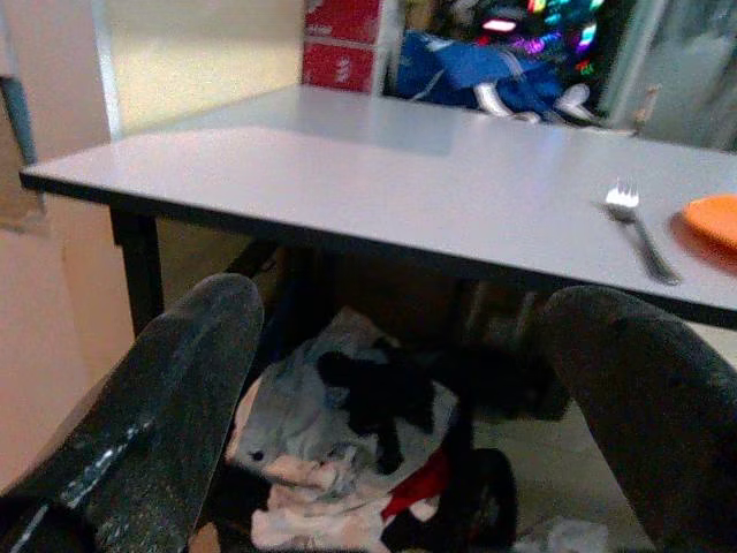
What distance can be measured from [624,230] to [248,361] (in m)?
0.420

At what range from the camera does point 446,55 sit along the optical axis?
37.86 inches

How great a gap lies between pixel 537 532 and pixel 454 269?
720 millimetres

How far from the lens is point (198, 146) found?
0.466 metres

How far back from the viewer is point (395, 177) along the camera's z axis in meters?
0.465

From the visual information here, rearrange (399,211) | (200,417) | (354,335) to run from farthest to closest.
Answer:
(354,335) > (399,211) > (200,417)

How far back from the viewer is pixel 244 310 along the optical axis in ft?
0.294

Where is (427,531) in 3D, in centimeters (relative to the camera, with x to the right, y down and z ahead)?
(8.7, 37.2, 66.3)

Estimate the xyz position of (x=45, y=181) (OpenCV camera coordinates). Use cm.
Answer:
(-24.3, -6.8, 35.2)

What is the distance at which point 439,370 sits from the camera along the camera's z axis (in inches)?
35.70

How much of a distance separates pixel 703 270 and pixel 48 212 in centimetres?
64.0

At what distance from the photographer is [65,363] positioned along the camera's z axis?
0.634 meters

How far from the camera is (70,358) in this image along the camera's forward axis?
24.64 inches

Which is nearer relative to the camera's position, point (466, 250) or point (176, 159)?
point (466, 250)

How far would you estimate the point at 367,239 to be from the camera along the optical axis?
1.089ft

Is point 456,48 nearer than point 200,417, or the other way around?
point 200,417

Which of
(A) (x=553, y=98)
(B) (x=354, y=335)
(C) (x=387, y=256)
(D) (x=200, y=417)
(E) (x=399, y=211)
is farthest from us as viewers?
(A) (x=553, y=98)

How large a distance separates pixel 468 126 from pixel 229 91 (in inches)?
15.14

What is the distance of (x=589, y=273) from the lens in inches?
13.21

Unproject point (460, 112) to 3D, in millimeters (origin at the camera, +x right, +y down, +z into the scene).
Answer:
(177, -301, 883)

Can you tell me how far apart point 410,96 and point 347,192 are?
0.696m

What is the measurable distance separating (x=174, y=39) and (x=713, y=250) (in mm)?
591

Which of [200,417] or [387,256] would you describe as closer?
[200,417]
